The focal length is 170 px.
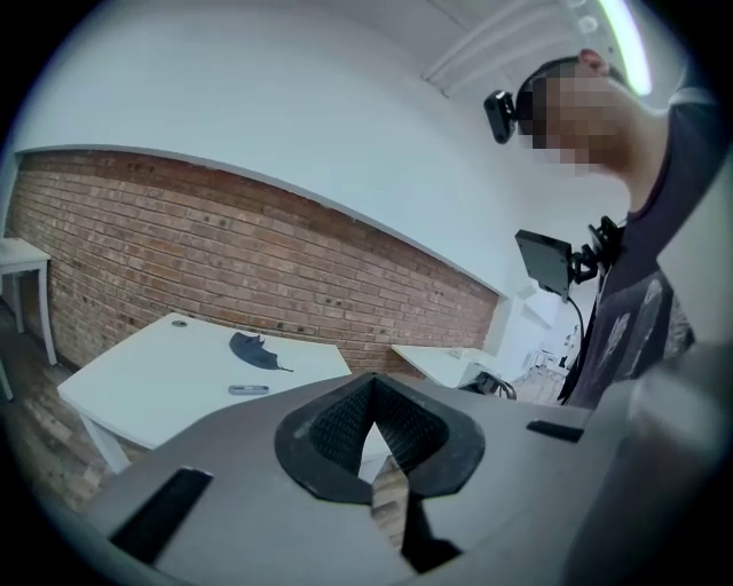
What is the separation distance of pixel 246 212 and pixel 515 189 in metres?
2.451

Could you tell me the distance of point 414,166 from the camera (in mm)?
831

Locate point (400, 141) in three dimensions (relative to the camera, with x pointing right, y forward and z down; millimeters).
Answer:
(163, 768, -826)

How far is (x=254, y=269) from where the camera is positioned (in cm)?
69.7

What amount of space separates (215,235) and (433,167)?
1.218 metres

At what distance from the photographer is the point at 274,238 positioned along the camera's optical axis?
716 millimetres

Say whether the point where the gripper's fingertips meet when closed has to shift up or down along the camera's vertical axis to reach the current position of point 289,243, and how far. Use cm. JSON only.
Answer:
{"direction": "up", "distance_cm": 27.9}

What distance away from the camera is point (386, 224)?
815 millimetres

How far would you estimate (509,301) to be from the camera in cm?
163.5

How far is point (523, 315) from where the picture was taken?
215.3cm

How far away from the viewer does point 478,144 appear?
1065 millimetres

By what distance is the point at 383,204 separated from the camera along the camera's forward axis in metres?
0.789

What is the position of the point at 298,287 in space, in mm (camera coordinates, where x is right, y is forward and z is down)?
(-349, 801, -17)

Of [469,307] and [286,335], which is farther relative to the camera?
[469,307]

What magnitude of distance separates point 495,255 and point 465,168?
0.780m

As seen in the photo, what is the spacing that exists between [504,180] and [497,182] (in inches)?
7.75

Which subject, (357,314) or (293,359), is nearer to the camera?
(293,359)

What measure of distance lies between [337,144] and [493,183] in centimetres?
139.1

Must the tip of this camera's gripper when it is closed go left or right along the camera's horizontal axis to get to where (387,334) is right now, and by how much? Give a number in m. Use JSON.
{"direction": "right", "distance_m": 0.102}

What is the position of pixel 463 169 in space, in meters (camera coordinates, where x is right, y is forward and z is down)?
(0.669, 1.011, -0.879)

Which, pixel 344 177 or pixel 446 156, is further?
pixel 446 156

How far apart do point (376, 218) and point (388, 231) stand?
128 mm

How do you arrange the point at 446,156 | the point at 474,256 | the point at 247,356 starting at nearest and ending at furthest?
the point at 247,356 → the point at 446,156 → the point at 474,256

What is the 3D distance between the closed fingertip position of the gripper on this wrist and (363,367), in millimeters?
1031

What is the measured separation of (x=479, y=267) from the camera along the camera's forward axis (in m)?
1.230

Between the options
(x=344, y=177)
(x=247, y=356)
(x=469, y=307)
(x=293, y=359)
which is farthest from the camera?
(x=469, y=307)

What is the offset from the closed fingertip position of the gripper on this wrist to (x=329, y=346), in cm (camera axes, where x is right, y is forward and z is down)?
(-20.8, 69.8, 21.4)
